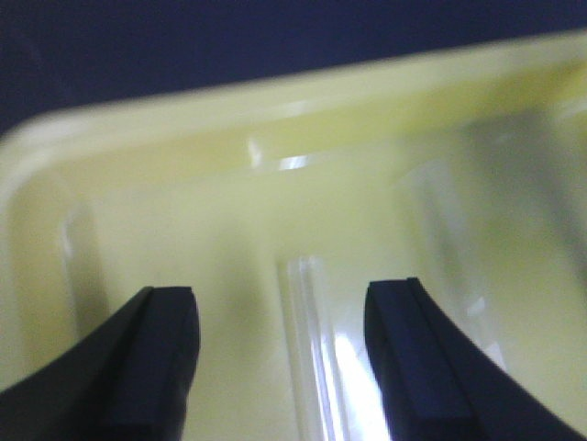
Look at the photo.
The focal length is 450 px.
- Report the depth value at the surface at [537, 37].
- That's 26.3 cm.
- Looking at this photo, what's the depth of the surface at [560, 336]?
- Roughly 22.6 cm.
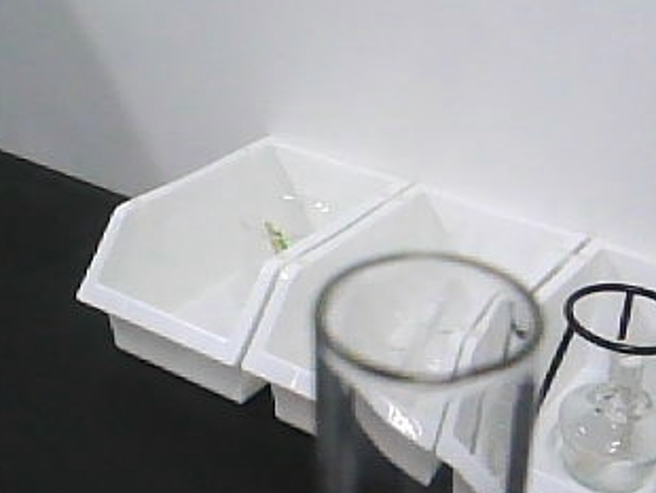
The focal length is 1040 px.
- Report the depth value at the surface at [458, 218].
- That's 85.1 cm.
- Looking at this photo, what's the depth of the surface at [375, 70]?
- Roughly 85.7 cm.
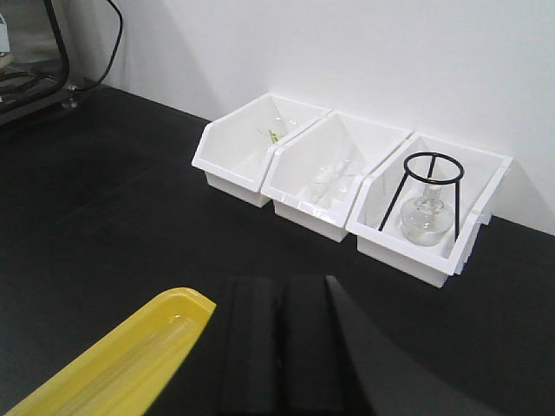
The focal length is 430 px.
- Report the depth value at the surface at [170, 199].
- That's 78.1 cm.
- Looking at this photo, what's the depth of the surface at [171, 207]?
- Roughly 76.1 cm.
